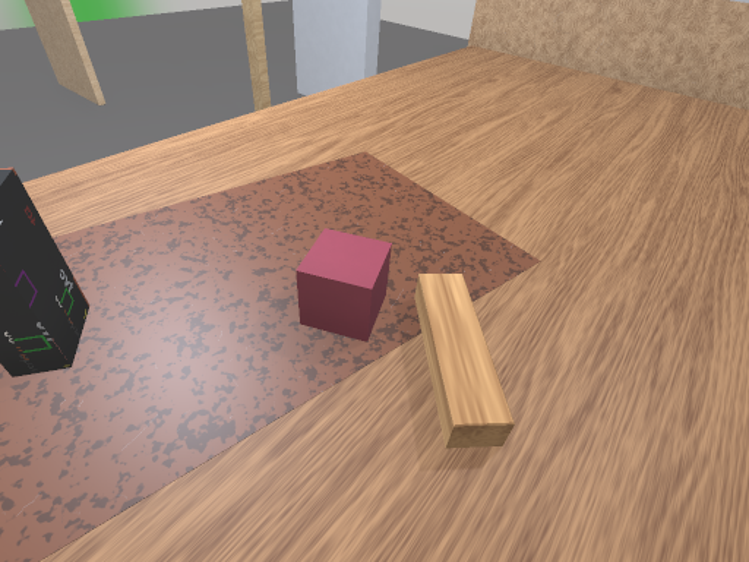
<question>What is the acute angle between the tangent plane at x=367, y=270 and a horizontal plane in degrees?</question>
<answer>0</answer>
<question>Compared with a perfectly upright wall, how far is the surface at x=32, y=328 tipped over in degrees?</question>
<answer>0</answer>
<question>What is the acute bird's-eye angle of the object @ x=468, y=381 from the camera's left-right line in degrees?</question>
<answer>86</answer>
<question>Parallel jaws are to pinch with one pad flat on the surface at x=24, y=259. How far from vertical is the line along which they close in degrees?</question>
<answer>90</answer>
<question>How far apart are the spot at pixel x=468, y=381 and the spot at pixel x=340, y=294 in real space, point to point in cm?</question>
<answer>10</answer>
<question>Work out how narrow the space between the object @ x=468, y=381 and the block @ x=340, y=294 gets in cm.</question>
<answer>2</answer>
